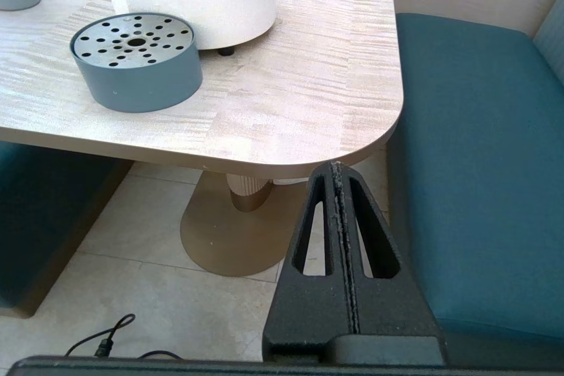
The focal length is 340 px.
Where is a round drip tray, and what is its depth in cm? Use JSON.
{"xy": [133, 48], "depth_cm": 35.3}
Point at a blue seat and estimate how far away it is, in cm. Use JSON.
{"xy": [514, 195], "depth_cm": 64.2}
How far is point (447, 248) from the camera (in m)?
0.568
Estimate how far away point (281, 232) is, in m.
0.988
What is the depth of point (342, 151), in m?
0.356
